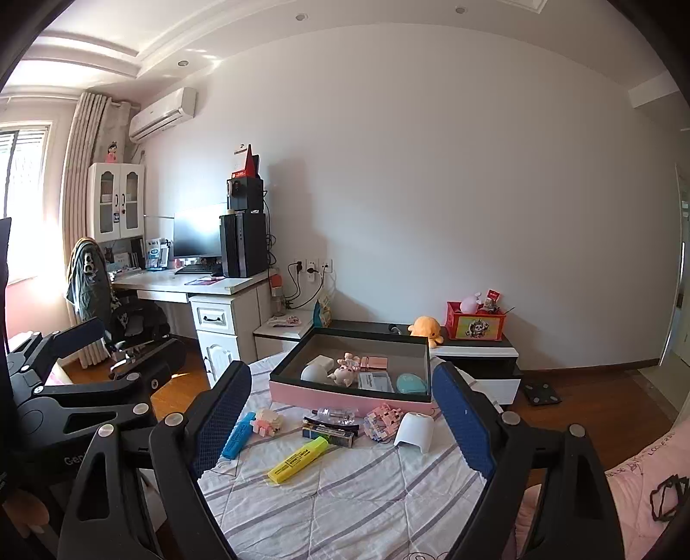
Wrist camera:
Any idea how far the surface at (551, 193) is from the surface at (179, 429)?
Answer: It's about 197.0 centimetres.
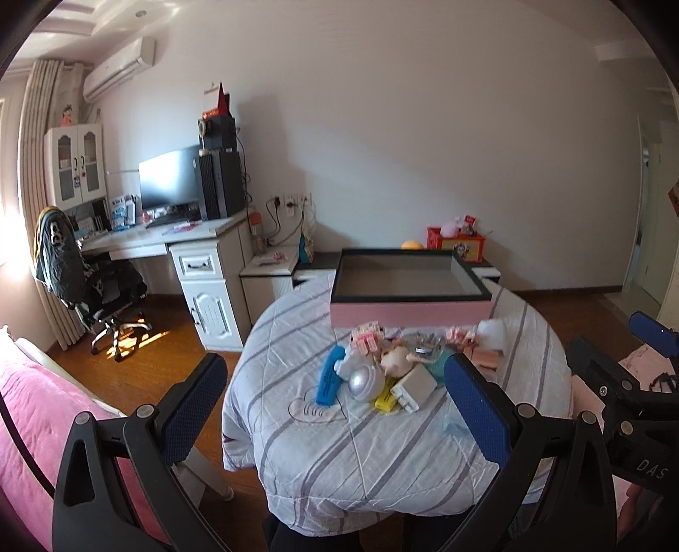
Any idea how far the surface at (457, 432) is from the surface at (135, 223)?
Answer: It's about 229.0 centimetres.
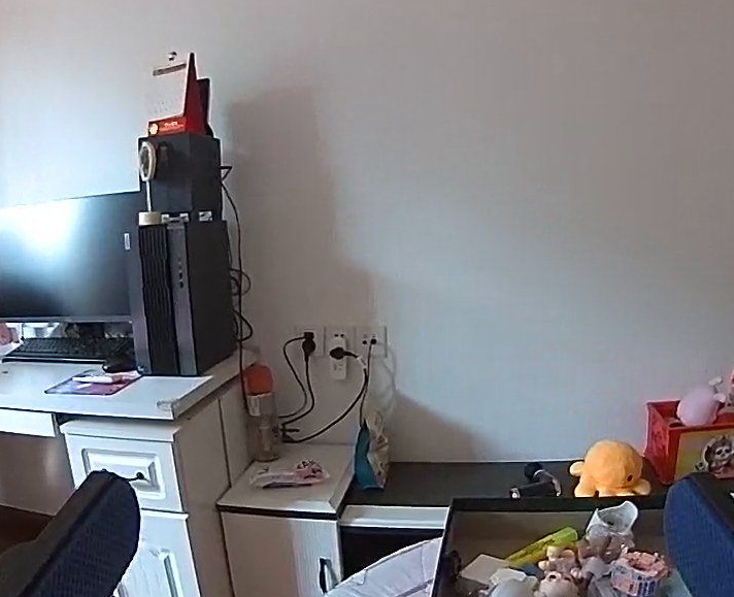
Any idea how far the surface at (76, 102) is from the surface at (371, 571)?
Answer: It's about 176.1 centimetres.
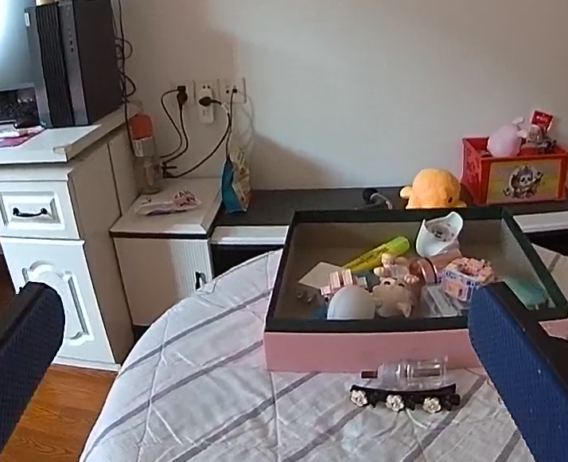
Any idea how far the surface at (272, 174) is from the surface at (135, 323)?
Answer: It's about 68.2 centimetres.
